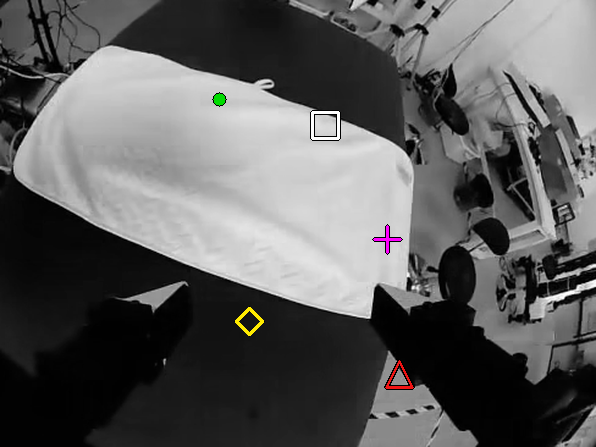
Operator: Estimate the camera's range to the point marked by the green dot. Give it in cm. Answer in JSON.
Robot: {"result_cm": 37.8}
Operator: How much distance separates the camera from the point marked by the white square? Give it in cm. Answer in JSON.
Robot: {"result_cm": 44.3}
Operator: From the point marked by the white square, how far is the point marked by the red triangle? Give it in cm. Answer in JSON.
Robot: {"result_cm": 140.2}
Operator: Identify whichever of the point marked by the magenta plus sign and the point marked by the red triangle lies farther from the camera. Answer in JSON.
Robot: {"result": "point marked by the red triangle"}
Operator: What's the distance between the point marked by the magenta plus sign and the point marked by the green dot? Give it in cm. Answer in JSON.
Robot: {"result_cm": 37.2}
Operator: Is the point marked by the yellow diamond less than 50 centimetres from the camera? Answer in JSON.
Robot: {"result": true}
